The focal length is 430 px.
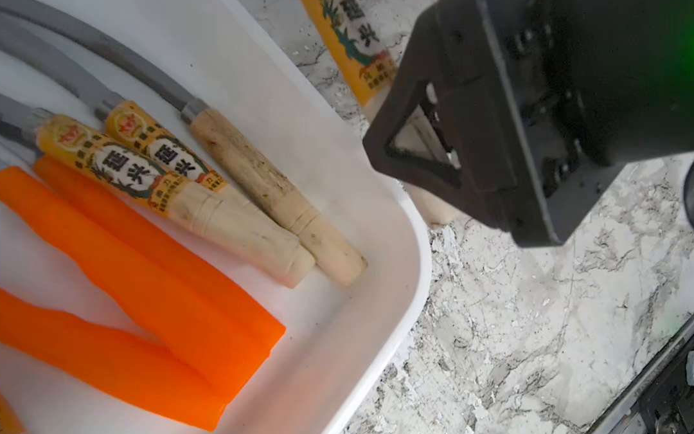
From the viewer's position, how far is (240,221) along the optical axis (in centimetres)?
24.5

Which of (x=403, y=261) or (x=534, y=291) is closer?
(x=403, y=261)

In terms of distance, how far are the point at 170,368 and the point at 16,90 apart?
15.8 centimetres

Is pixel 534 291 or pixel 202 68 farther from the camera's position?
pixel 534 291

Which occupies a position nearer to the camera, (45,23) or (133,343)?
(133,343)

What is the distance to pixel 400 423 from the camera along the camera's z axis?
283 mm

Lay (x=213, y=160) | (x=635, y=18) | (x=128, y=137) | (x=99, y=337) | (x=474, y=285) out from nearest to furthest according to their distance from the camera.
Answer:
(x=635, y=18) < (x=99, y=337) < (x=128, y=137) < (x=213, y=160) < (x=474, y=285)

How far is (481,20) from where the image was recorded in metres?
0.101

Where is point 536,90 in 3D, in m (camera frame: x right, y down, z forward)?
(0.049, -0.030, 0.107)

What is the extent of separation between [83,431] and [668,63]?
27.9cm

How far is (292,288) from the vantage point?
0.900ft

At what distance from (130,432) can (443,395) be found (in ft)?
0.616

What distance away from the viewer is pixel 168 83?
0.970 ft

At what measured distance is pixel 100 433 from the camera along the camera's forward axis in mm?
235

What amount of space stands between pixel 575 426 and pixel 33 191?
0.391m

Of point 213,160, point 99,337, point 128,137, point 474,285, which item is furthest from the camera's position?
point 474,285

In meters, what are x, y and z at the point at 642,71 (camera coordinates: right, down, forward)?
(0.069, -0.032, 0.093)

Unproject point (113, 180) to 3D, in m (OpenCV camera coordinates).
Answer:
(-0.111, -0.015, 0.245)

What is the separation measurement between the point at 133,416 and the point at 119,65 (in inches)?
7.31

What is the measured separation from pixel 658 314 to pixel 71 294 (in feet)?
1.608

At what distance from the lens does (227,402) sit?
0.234m

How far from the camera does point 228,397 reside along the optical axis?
0.235 metres

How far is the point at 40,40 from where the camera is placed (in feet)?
0.906
